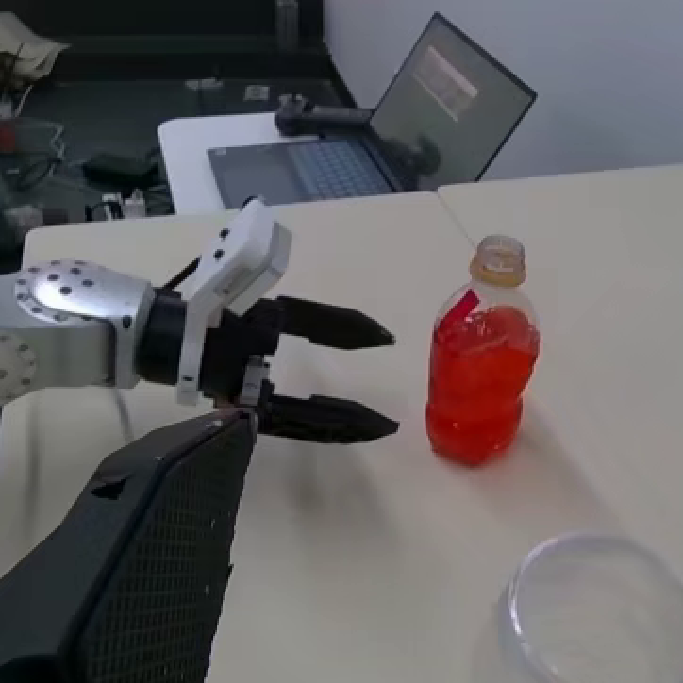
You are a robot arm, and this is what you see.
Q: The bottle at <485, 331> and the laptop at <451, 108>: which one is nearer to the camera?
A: Looks like the bottle.
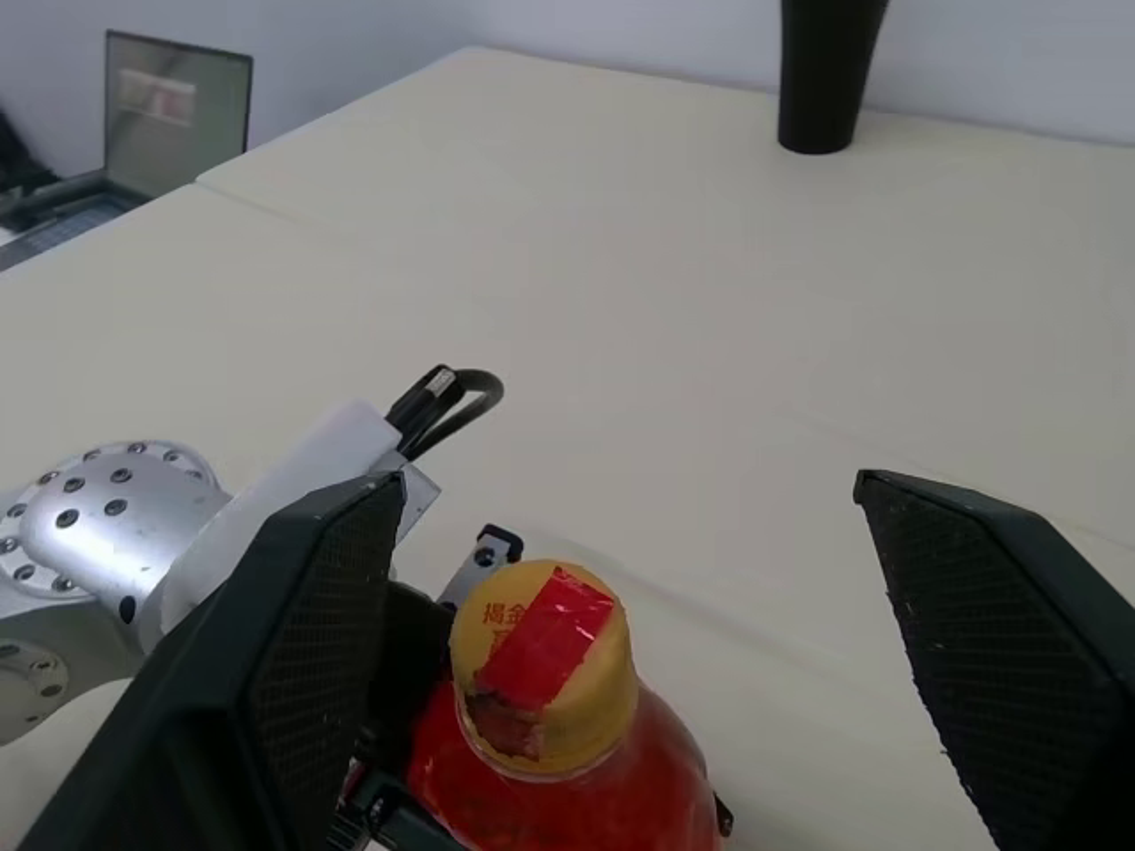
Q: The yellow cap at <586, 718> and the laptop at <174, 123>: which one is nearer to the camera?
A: Looks like the yellow cap.
